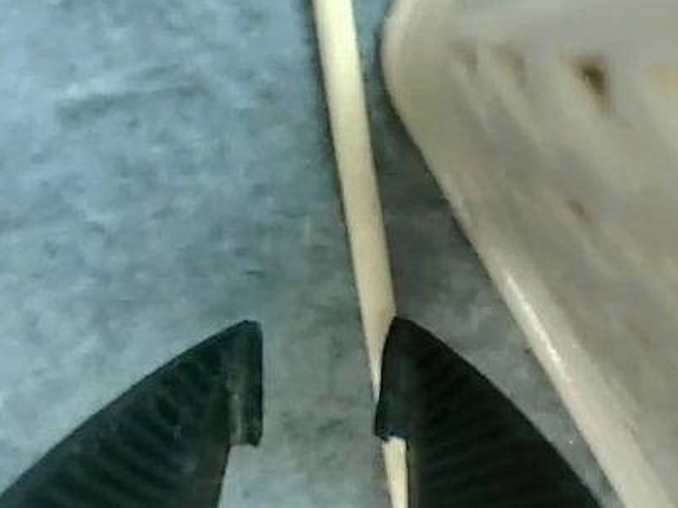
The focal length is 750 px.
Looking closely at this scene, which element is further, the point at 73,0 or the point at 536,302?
the point at 536,302

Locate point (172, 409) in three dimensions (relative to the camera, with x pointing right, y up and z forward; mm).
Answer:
(-22, -21, 102)

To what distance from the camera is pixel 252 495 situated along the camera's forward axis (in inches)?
5.31

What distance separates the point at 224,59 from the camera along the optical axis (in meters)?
0.113

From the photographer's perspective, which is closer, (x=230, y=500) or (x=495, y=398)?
(x=495, y=398)

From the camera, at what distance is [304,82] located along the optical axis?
0.382 feet

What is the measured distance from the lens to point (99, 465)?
0.301 feet

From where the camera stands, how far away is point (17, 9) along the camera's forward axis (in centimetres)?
10.6

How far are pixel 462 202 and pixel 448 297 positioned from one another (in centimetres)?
1.7

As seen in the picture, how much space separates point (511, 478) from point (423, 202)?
0.160 feet

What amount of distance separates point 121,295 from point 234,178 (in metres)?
0.026

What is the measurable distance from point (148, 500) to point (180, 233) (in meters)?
0.045

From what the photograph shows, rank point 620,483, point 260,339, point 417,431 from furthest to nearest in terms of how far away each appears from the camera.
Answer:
point 620,483, point 260,339, point 417,431

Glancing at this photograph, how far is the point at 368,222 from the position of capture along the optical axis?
12.2 cm

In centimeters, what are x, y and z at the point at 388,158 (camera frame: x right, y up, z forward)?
(0.8, 1.6, 12.3)

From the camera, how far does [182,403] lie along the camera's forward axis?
4.07 inches

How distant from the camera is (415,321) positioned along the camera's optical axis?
131mm

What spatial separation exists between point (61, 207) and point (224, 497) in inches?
2.26

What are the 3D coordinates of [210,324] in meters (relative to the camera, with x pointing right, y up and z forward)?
(-0.021, -0.012, 0.125)

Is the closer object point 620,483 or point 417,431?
point 417,431

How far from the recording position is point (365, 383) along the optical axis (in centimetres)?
13.3

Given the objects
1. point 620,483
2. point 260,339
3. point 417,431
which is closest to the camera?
point 417,431
